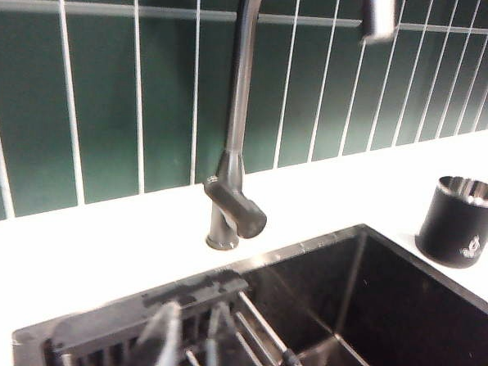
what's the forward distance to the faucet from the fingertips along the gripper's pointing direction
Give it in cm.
27.9 cm
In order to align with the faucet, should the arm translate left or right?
right
